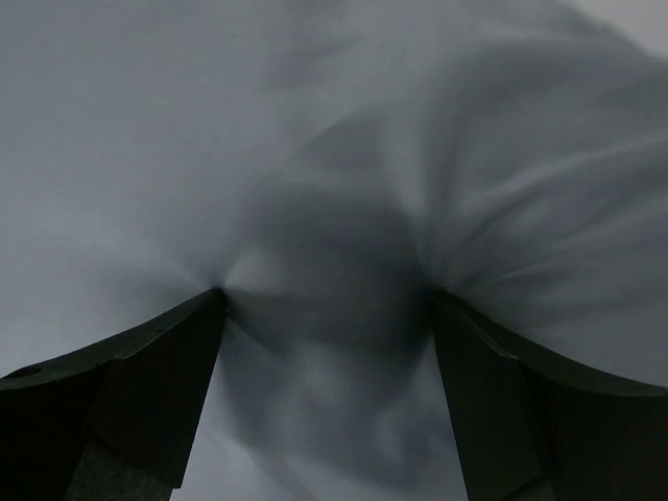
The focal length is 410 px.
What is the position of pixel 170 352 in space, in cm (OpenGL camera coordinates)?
(-4.4, -2.7, -10.4)

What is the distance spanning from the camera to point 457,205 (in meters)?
0.136

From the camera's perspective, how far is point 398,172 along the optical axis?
0.136 meters

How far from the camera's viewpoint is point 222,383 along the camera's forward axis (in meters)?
0.160

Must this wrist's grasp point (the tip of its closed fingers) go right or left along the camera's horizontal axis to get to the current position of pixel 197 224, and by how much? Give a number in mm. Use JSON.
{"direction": "left", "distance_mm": 48}

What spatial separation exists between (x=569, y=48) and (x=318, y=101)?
7.8 cm

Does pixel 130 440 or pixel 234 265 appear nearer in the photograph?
pixel 130 440

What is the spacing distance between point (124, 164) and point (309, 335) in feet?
0.303

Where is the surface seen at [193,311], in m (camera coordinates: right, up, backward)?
(-0.044, -0.019, -0.121)

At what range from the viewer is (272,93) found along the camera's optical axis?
138 millimetres

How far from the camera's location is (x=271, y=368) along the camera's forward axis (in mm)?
156

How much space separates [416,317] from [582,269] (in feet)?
0.186

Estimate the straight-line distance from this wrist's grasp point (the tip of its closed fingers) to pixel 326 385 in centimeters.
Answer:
3.2

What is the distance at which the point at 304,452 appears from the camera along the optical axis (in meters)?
0.157

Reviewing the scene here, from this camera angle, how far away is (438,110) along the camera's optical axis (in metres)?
0.130

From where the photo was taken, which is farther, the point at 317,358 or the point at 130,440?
the point at 317,358

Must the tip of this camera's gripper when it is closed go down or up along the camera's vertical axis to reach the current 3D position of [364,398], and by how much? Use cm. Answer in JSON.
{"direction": "down", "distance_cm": 3.6}

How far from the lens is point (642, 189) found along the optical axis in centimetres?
12.7

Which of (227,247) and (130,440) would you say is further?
(227,247)

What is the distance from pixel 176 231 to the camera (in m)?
0.151

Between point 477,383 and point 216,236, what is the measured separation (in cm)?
10.1

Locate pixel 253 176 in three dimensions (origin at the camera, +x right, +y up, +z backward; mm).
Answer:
(-32, 25, -145)

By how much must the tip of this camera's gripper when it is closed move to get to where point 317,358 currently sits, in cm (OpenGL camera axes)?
(-0.3, -2.1, -0.1)

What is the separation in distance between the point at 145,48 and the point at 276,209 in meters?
0.071

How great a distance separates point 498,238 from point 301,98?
8.1 centimetres
